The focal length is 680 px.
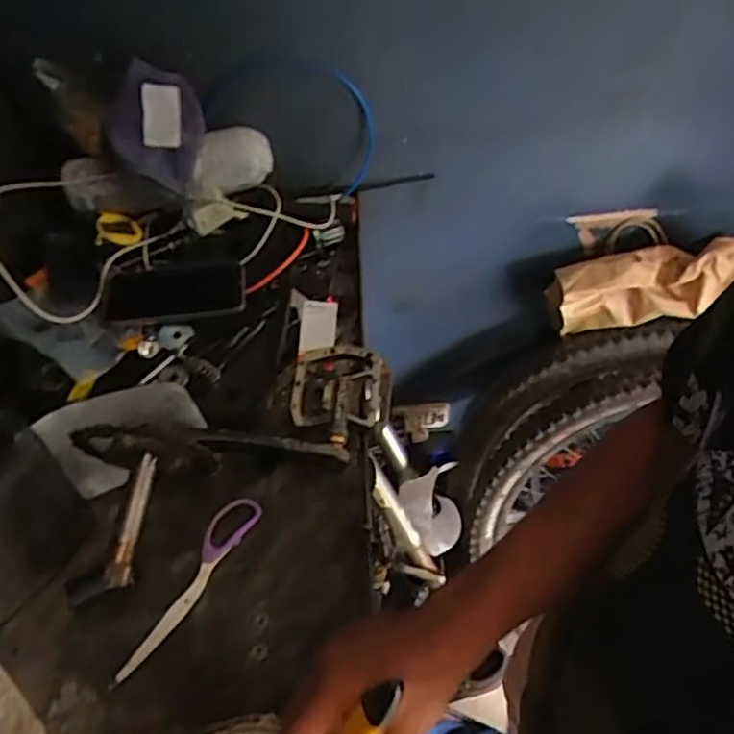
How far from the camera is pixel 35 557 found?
0.609 meters

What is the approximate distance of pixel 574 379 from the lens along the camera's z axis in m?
1.098

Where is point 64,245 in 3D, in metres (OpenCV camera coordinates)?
(-0.354, -0.142, 0.800)

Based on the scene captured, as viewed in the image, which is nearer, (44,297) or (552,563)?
(552,563)

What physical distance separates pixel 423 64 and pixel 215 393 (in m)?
0.468

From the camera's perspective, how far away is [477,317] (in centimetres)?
117.2

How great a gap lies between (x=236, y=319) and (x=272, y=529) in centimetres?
23.0

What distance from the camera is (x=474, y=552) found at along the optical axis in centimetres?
118.0

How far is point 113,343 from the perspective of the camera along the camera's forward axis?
73.7 centimetres

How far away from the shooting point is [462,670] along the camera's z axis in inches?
17.46

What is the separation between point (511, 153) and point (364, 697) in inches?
30.61

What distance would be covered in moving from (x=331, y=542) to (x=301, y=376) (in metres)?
0.180

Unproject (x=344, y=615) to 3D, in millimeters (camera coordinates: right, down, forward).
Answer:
(-20, 223, 613)

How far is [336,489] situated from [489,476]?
51.4 centimetres

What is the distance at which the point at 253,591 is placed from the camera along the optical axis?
0.626 m

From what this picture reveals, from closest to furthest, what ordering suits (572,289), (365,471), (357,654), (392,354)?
(357,654) → (365,471) → (572,289) → (392,354)

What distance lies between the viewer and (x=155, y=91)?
0.791 meters

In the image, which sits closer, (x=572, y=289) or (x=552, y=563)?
(x=552, y=563)

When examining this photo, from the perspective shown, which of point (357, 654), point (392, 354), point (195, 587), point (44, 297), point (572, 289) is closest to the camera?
point (357, 654)

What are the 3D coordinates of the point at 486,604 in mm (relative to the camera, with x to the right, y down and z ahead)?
(80, 160, 458)

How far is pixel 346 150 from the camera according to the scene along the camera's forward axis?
2.964ft

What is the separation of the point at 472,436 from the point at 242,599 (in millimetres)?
641

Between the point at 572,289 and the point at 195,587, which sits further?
the point at 572,289
